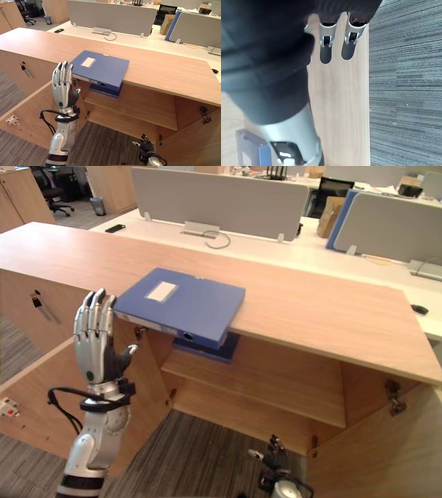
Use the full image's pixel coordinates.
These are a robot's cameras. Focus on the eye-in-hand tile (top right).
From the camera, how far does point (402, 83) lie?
0.626m

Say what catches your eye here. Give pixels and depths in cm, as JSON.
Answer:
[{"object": "carpet", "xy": [414, 114], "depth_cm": 60.6}]

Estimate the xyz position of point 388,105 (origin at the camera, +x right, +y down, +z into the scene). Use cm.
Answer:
(25.4, 10.1, 66.1)

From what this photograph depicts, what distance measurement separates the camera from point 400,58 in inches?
24.72

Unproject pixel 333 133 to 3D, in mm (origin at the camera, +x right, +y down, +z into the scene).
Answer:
(8, 278, 759)

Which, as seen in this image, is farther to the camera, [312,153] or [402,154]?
[402,154]

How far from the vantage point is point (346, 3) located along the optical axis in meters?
0.072

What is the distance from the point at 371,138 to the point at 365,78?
0.304m

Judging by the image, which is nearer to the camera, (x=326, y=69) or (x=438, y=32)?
(x=438, y=32)

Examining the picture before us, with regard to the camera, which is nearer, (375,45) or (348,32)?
(348,32)

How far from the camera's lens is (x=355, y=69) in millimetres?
678

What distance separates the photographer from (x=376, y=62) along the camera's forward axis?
68.6 centimetres

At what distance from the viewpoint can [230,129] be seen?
500mm

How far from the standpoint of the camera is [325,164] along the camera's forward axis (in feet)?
2.514

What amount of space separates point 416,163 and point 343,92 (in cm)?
42.0

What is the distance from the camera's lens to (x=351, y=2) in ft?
0.242

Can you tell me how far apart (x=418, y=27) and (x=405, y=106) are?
1.015 ft

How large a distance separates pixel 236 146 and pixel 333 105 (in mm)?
486
